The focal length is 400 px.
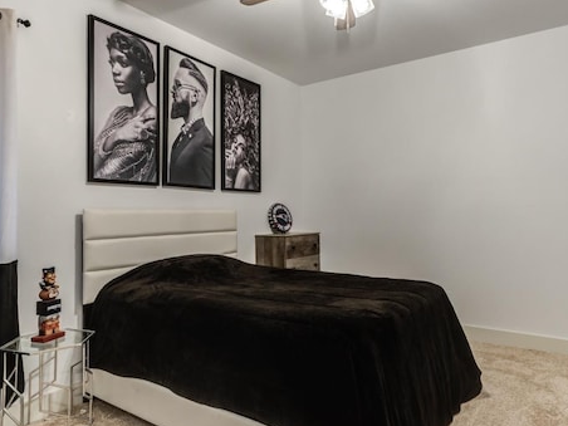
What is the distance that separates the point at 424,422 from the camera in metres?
1.68

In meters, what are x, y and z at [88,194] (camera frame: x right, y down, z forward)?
(-1.27, -0.13, 2.64)

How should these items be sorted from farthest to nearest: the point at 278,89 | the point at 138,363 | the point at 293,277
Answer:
the point at 278,89 → the point at 293,277 → the point at 138,363

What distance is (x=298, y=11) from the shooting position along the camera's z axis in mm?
2940

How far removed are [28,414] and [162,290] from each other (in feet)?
3.22

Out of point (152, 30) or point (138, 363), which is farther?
point (152, 30)

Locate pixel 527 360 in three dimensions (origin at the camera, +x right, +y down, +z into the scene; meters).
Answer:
(1.87, 1.13, 3.05)

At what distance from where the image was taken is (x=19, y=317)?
227cm

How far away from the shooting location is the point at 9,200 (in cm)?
211

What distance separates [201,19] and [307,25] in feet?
2.71

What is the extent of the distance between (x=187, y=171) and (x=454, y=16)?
2.41 meters

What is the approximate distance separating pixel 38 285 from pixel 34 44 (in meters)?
1.41

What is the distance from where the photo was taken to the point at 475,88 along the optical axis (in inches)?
141

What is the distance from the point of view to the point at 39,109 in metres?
2.39

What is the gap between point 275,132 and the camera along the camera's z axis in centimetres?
440

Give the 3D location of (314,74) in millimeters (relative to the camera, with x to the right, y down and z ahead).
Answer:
(337, -1512, 4337)

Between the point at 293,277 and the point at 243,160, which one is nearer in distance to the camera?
the point at 293,277

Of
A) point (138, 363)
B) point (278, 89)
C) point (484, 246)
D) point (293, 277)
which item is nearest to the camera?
point (138, 363)

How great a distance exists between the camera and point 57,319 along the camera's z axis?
214 cm

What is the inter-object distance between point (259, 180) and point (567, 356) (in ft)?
10.0

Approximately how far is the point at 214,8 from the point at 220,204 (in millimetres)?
1605

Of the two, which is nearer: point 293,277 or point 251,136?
point 293,277

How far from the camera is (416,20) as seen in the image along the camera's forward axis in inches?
121
